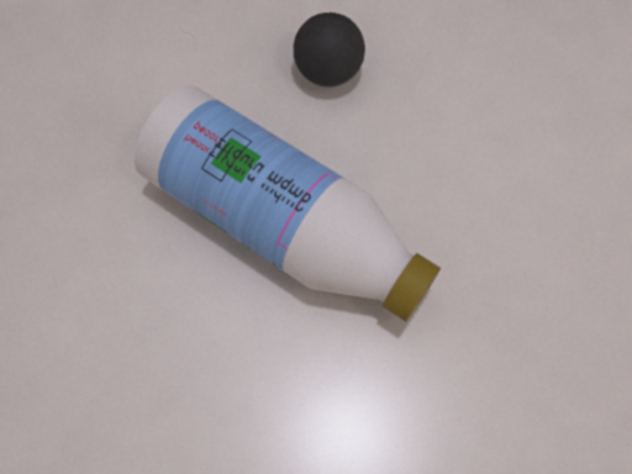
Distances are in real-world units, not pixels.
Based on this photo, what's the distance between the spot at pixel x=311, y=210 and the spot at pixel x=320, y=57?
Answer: 10 cm
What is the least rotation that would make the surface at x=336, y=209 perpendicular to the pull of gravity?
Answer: 6 deg
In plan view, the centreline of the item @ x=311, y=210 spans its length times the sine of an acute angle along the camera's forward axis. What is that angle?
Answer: 35 deg
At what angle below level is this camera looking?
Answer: 68 deg
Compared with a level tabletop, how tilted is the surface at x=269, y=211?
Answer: 32 deg
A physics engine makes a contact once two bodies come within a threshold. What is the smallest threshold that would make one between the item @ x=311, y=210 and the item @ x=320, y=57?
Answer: 5 cm
